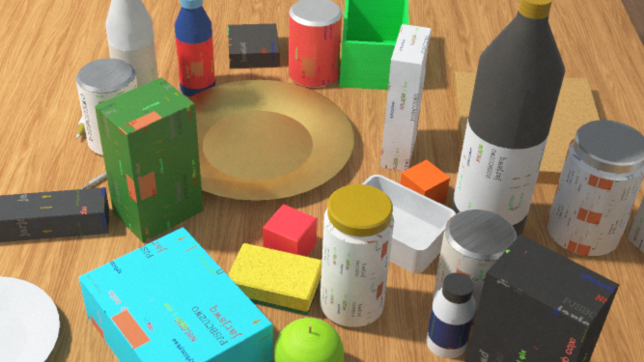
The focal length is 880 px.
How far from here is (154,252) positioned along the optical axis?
926mm

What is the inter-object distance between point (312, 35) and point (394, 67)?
0.680 ft

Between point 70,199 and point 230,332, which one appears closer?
point 230,332

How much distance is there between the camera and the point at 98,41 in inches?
53.14

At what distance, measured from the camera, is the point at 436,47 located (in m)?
1.365

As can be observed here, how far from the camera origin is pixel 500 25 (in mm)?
1420

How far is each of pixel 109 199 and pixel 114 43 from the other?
0.668 feet

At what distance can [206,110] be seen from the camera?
1207 millimetres

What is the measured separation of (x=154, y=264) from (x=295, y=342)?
0.178m

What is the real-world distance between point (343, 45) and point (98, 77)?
0.345 metres

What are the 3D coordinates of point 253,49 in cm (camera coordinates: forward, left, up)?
(129.5, 10.1, 19.4)

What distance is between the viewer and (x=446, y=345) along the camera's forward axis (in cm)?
90.3

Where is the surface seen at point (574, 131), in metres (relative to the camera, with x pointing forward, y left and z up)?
(1.180, -0.337, 0.066)

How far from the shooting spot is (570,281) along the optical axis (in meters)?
0.778

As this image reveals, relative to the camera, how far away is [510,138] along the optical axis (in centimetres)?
92.6

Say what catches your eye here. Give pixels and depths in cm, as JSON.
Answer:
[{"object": "bottle", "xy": [452, 317], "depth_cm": 87.4}, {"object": "box", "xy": [253, 45], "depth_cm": 130.3}, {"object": "plate", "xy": [268, 139], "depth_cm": 117.5}]
